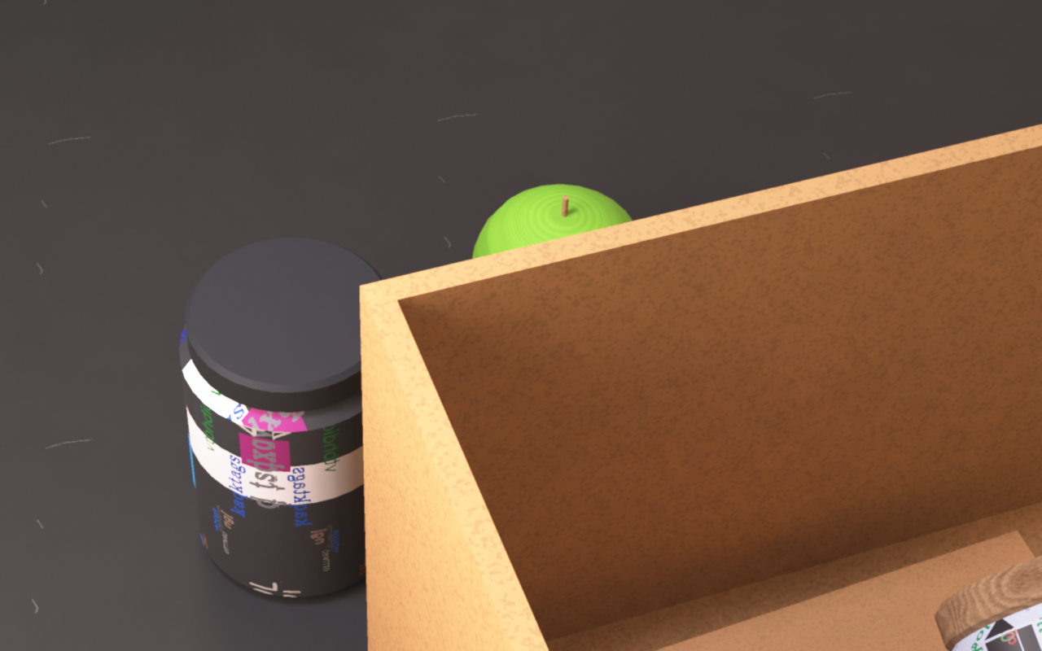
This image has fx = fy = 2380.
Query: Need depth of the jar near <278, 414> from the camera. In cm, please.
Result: Approximately 84.7 cm
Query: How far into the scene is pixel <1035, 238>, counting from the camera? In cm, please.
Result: Approximately 83.5 cm
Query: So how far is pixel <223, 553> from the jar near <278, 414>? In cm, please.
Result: Approximately 9.7 cm
